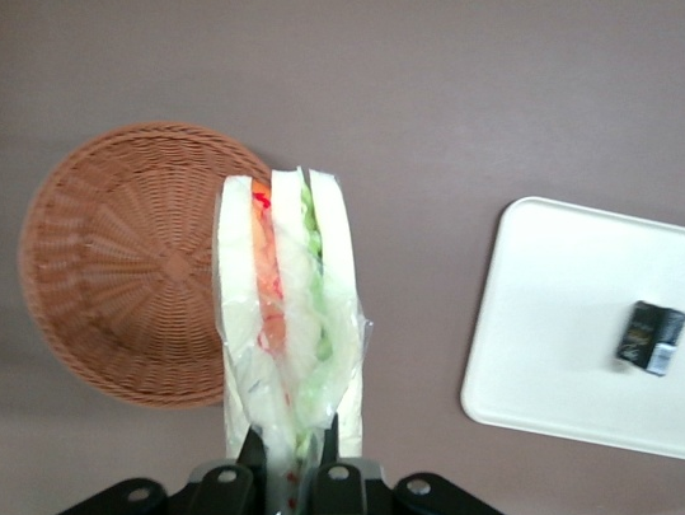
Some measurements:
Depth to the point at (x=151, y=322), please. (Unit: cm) About 54.8 centimeters.
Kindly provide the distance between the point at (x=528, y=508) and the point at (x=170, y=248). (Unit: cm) Straight line: 51.9 centimeters.
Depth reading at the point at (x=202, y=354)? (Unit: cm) The camera is 55.2 centimeters from the point at (x=202, y=354).
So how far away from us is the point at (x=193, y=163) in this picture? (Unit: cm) Around 53.2 centimeters.
